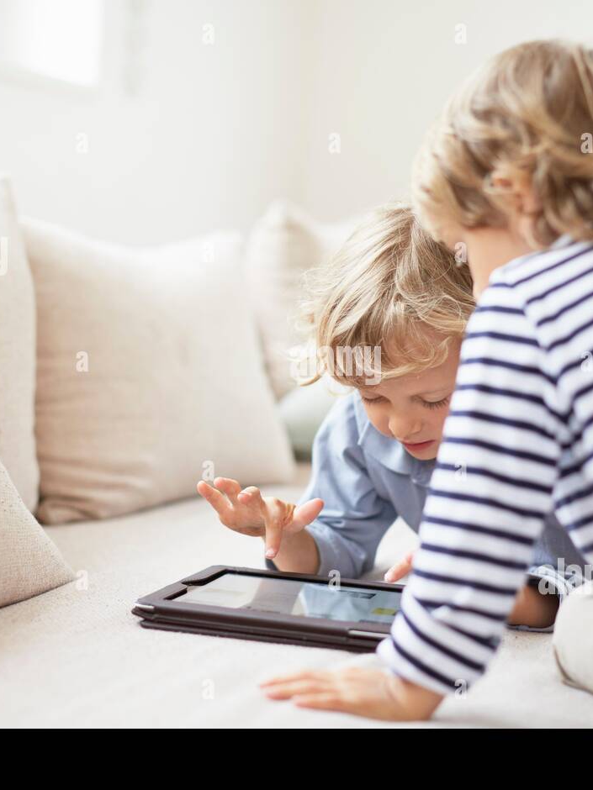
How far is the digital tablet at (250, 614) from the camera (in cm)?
99.2
